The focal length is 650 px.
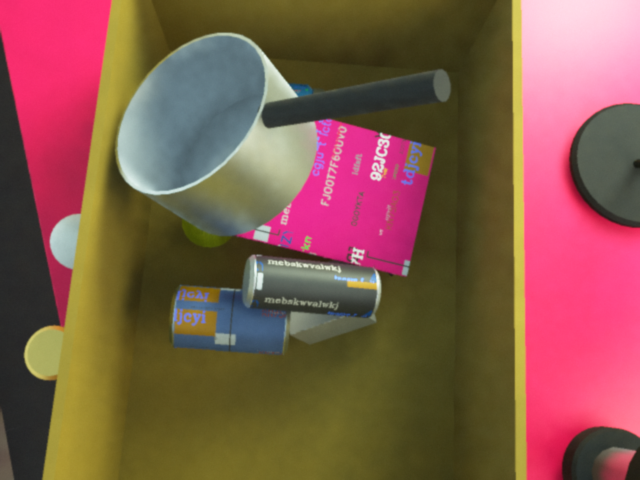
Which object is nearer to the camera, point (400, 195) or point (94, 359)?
point (94, 359)

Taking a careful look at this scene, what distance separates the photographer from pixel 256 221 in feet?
2.01

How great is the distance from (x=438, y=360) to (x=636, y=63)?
489mm

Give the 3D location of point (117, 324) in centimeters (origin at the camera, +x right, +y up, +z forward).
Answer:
(-21.5, -9.0, 69.3)

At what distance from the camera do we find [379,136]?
0.72 meters

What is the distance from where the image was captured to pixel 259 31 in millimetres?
796

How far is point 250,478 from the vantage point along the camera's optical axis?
74.5cm

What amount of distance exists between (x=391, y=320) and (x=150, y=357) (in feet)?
0.95

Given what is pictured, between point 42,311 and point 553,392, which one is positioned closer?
point 553,392

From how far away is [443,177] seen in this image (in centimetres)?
83.5

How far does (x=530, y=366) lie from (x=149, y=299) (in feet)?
1.53

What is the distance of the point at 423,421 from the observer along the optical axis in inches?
30.21

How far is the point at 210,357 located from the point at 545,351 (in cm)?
40.4

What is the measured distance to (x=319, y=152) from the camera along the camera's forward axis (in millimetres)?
712

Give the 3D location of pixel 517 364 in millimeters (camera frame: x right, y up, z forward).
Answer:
(172, -109, 570)

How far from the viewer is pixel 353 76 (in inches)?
33.86
